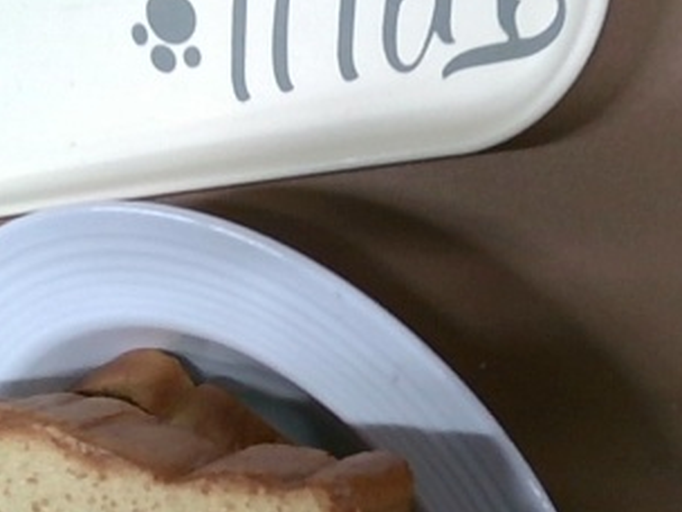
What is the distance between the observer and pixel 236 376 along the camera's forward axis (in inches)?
8.54

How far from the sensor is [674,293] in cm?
17.3

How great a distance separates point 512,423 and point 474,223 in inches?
1.87

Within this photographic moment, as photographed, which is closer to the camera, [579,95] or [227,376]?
[579,95]

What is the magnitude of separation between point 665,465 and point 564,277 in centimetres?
4.6

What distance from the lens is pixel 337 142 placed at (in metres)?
0.20

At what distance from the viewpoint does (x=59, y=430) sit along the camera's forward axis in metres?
0.18

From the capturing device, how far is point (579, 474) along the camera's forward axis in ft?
0.63

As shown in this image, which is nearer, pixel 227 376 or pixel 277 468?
pixel 277 468

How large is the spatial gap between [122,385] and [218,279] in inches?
1.69

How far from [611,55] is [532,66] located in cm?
1.5

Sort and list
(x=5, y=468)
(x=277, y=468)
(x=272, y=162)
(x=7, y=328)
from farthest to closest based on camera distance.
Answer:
(x=7, y=328) → (x=272, y=162) → (x=5, y=468) → (x=277, y=468)

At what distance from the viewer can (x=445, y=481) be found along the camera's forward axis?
17.1 cm

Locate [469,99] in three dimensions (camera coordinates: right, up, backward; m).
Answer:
(0.027, 0.032, -0.180)

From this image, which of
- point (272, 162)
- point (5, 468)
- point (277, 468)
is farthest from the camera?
point (272, 162)

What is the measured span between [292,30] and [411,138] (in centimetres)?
3.8

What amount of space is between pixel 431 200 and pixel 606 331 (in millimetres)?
47

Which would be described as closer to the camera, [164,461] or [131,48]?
[164,461]

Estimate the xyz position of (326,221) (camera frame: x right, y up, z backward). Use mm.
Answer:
(-3, 8, -209)

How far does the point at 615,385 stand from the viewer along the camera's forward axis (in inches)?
7.21

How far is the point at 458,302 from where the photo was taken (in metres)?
0.20

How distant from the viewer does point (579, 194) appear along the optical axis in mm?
178

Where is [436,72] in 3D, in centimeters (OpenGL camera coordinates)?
(2.0, 3.8, -18.3)
